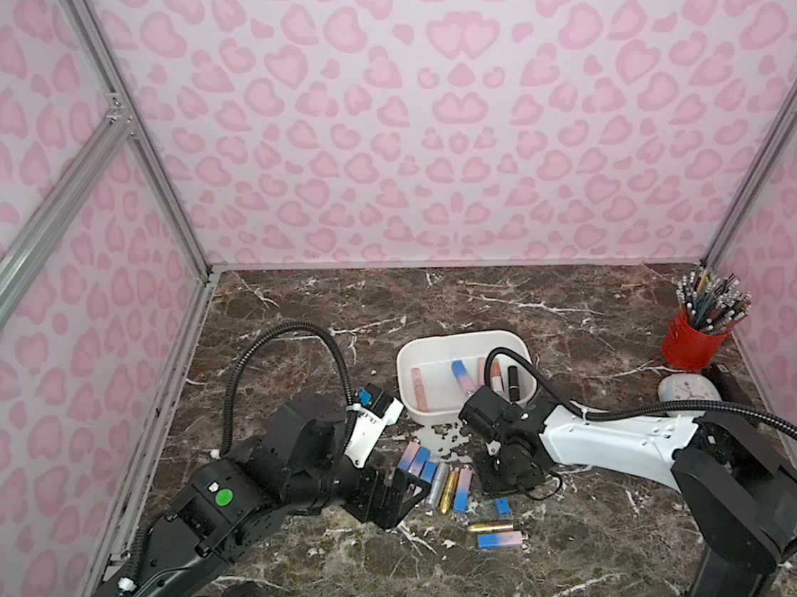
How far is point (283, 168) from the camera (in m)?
1.080
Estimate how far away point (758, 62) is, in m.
0.925
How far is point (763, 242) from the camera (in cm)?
109.7
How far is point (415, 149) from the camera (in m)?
1.061
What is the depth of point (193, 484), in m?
0.496
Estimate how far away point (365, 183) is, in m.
1.116
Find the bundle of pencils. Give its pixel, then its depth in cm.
(718, 302), 92.2 cm
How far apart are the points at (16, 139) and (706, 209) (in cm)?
125.7
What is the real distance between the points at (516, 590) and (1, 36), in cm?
105.4
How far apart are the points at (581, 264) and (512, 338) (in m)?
0.342
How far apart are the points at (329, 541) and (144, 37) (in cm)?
87.9
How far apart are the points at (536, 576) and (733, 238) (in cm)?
85.6
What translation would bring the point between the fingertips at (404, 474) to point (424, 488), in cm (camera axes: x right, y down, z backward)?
2.7, 0.4, 4.4
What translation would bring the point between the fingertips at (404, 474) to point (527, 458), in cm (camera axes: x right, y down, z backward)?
15.4, -3.3, 4.3
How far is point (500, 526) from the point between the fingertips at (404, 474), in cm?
24.2
